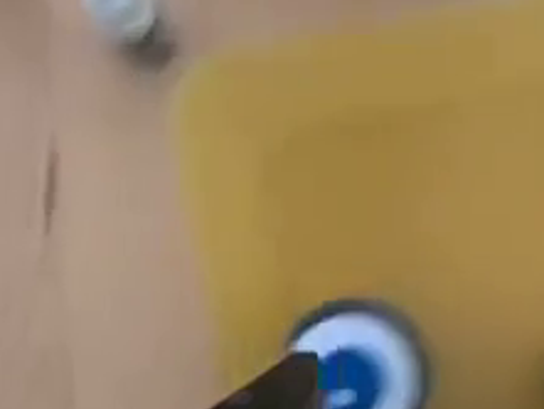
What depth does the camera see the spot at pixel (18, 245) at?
Maybe 27.0 centimetres.
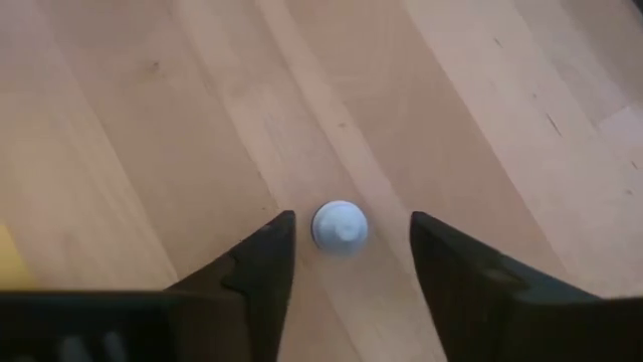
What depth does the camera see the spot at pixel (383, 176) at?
Maybe 13.7 centimetres.
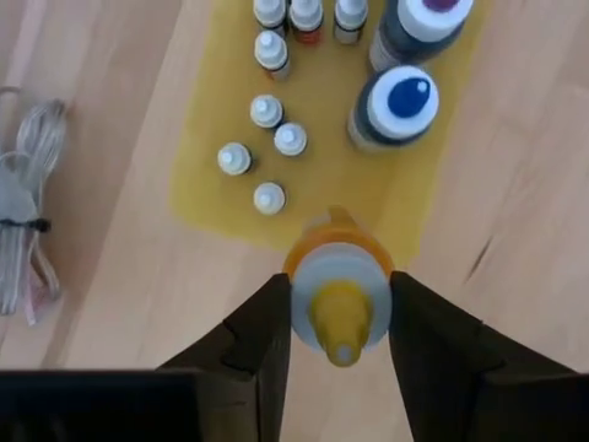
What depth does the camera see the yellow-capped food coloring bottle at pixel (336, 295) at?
Maybe 9.2 centimetres.
